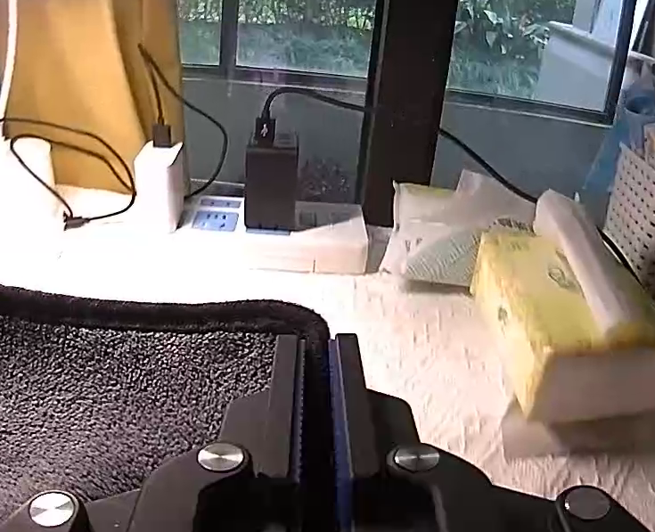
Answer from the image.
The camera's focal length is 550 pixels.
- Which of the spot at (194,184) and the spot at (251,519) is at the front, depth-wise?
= spot at (251,519)
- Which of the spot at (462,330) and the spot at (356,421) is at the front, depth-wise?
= spot at (356,421)
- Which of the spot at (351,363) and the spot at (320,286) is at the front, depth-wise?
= spot at (351,363)
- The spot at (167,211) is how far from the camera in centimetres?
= 39.6
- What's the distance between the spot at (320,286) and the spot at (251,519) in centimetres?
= 33.5
